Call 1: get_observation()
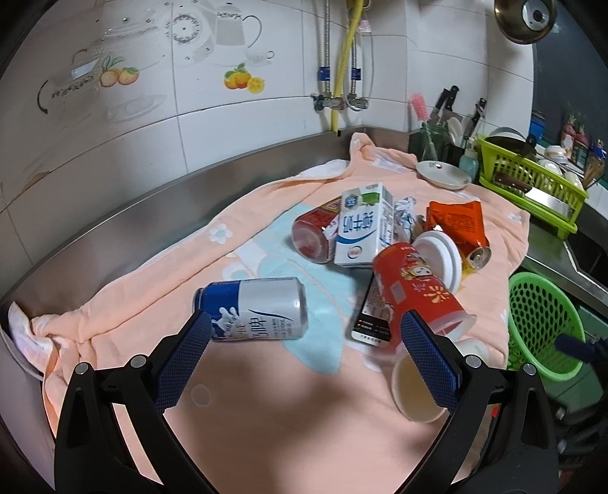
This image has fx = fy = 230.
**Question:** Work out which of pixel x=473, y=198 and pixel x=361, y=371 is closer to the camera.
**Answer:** pixel x=361, y=371

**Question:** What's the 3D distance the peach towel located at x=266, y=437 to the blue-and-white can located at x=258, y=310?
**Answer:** ~4.9 in

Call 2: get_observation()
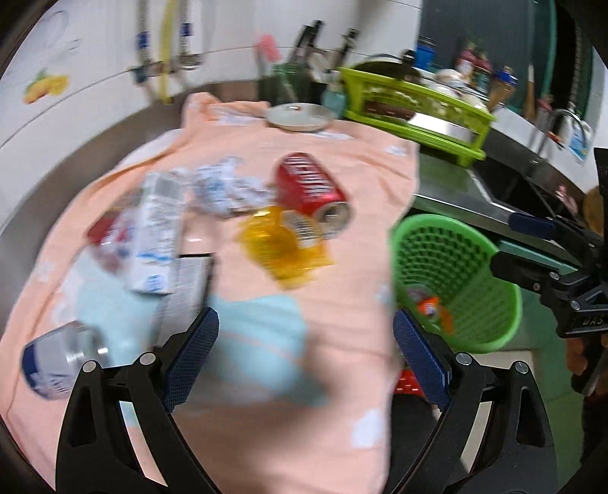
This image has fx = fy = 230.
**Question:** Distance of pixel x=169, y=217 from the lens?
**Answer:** ~7.3 in

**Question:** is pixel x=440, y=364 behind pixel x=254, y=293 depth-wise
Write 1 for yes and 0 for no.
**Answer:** 0

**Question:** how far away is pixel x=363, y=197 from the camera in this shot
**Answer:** ~13.5 in

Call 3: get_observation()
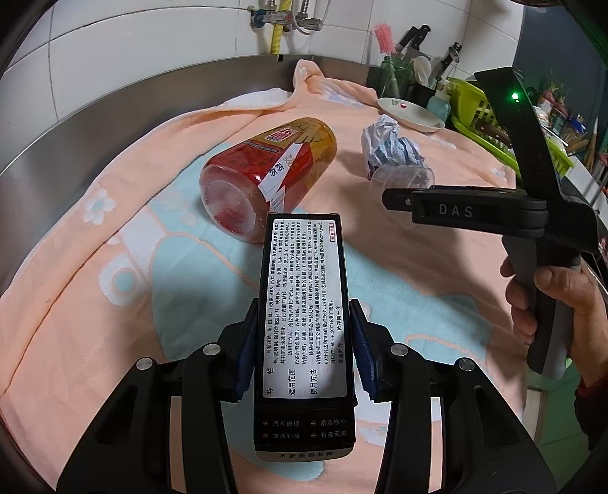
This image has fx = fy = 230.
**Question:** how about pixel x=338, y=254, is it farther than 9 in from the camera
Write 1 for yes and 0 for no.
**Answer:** 0

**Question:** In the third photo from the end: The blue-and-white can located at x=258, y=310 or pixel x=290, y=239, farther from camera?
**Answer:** pixel x=290, y=239

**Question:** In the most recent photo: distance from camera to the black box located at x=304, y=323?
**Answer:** ~4.0 in

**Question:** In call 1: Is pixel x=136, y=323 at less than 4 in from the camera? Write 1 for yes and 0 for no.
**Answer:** 0

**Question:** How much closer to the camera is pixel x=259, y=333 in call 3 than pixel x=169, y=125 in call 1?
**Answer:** 7.8 in

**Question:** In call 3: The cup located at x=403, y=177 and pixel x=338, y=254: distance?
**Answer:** ~5.7 in

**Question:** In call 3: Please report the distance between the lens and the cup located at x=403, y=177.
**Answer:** ~8.6 in

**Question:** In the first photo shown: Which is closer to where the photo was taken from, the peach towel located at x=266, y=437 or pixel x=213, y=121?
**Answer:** the peach towel located at x=266, y=437

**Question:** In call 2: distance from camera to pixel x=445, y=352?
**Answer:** ~2.8 in

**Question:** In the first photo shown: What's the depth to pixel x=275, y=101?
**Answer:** ~17.4 in

